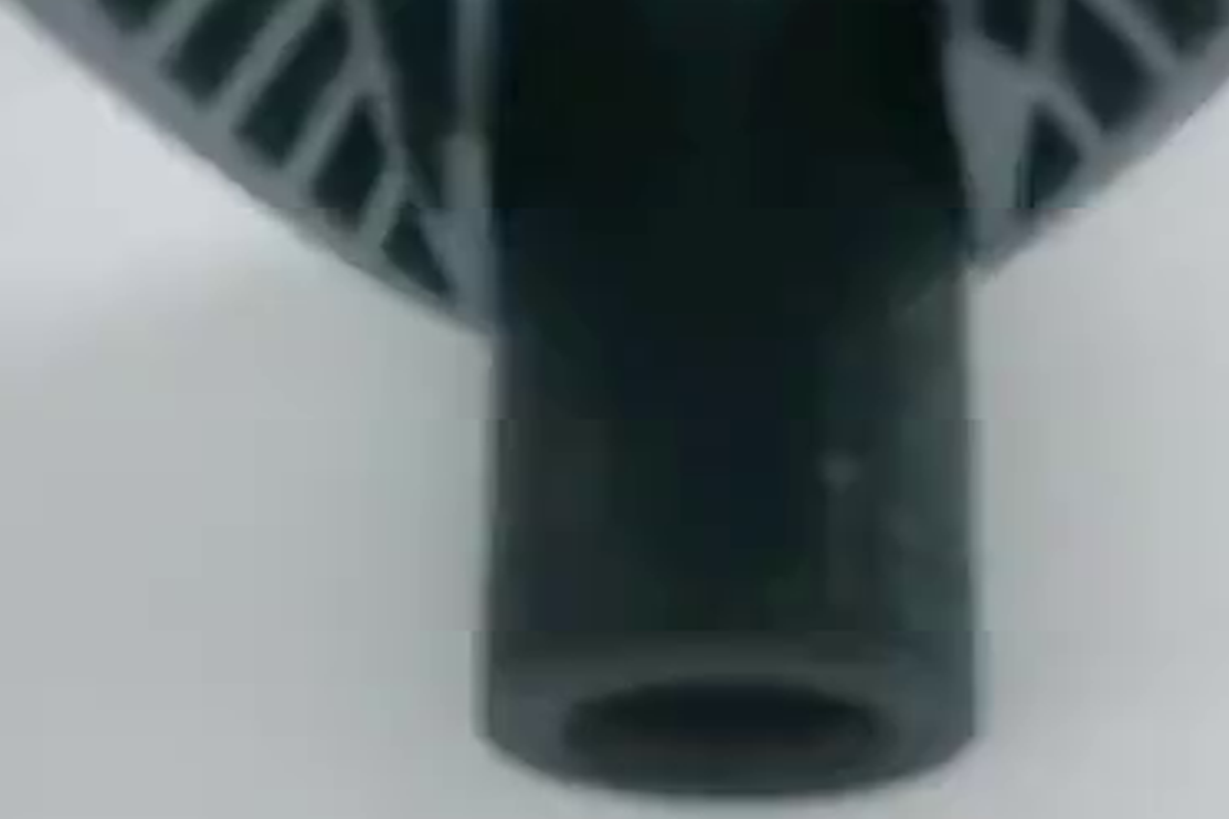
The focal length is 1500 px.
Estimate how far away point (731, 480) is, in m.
0.079
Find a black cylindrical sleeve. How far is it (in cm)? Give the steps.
Position in the image: (728, 391)
Endpoints: (500, 305), (963, 305)
Span in the image = 963 − 500 = 463 px
Actual span ≈ 2.7 cm
Depth = focal length × actual span ÷ span in the image = 1500 × 2.7 ÷ 463 = 8.7 cm
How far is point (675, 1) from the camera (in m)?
0.085
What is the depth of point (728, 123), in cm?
8.3
